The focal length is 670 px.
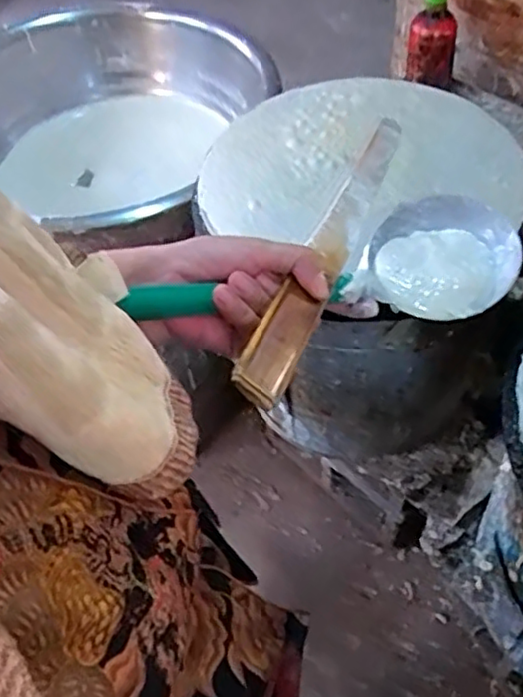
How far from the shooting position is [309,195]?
0.748 meters

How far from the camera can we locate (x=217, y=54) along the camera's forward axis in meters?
1.332

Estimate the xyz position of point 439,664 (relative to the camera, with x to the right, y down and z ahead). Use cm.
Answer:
(33.1, 58.6, 123.2)

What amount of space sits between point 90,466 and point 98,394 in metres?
0.030

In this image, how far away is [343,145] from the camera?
79.8 centimetres

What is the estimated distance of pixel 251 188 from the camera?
778mm

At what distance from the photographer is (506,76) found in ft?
4.197

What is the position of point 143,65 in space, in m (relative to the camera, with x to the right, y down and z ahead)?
(-0.247, -0.592, 1.412)

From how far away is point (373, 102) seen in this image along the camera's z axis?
0.855m

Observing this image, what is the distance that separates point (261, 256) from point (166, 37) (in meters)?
1.134

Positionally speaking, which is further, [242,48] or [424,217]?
[242,48]

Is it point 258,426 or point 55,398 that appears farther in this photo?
point 258,426

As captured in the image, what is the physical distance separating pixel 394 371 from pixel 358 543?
0.702m

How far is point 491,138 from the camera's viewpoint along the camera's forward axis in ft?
2.734

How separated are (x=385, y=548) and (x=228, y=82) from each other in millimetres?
998

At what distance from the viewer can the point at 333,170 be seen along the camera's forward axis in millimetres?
771

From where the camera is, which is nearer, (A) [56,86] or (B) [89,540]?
(B) [89,540]

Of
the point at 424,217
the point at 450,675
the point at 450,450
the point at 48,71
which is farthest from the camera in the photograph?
the point at 48,71

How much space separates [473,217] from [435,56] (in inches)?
29.38

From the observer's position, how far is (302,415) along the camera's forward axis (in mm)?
963

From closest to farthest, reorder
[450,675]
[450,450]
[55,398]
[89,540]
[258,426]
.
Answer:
1. [55,398]
2. [89,540]
3. [450,450]
4. [450,675]
5. [258,426]

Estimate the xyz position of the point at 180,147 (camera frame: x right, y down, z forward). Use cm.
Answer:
(-16.5, -41.1, 137.5)

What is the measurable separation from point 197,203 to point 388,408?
1.201 feet
